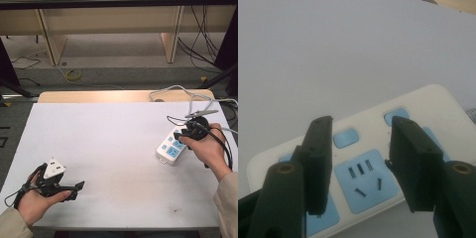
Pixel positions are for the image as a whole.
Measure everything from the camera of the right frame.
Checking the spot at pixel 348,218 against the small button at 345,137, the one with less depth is the spot at pixel 348,218.
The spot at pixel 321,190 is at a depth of 7.4 cm.
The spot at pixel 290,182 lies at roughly 6.1 cm from the camera.
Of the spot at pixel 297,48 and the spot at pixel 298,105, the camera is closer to the spot at pixel 298,105.
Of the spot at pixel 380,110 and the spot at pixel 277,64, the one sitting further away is the spot at pixel 277,64.
